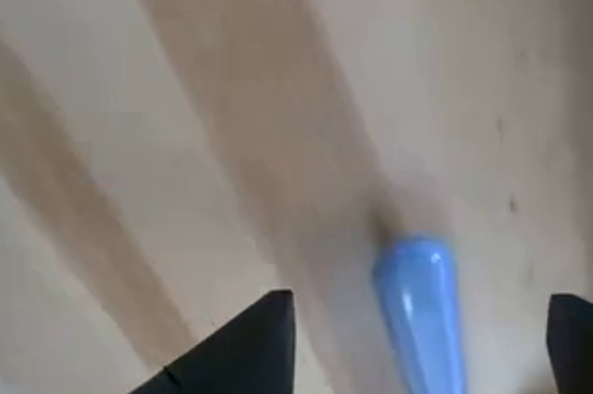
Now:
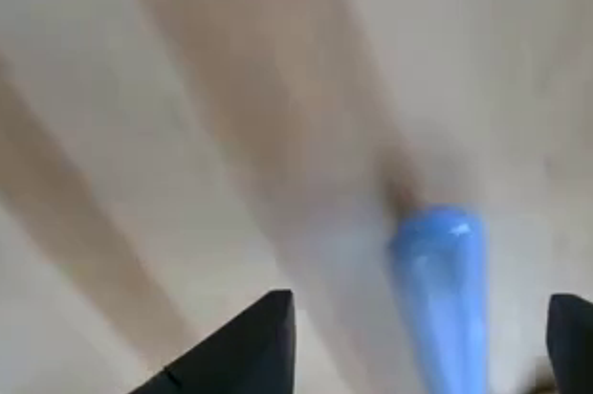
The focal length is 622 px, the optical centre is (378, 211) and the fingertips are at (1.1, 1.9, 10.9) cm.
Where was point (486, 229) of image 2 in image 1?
[461, 261]
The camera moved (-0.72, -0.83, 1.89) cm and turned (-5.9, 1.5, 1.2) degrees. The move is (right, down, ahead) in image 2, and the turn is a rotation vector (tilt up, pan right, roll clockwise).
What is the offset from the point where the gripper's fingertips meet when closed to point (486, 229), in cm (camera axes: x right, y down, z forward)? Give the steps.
In image 1: (461, 261)
Lens distortion: small
With the camera's turn undone = (461, 261) rotated by (5.9, -1.5, -1.2) degrees = (445, 195)
Disparity in x = 445 - 486 = -41 px
Pixels from centre = 445 - 378 = 67 px
Depth = (focal length × move right - pixels from centre × move ahead) / disparity = (622 × (-0.72) - 67 × 1.89) / (-41) = (-447.84 - 126.63) / (-41) = -574.47 / (-41) = 14.0 cm
Right of the camera = (x - centre x) × depth / focal length = (486 - 378) × 14.0 / 622 = 2.4 cm
Down from the camera = (y - centre y) × depth / focal length = (229 - 211) × 14.0 / 622 = 0.4 cm
Offset = (right, down, depth) - fingertips = (2.4, 0.4, 14.0) - (1.1, 1.9, 10.9) = (1.3, -1.5, 3.1) cm
Is that point where the fingertips would close? no
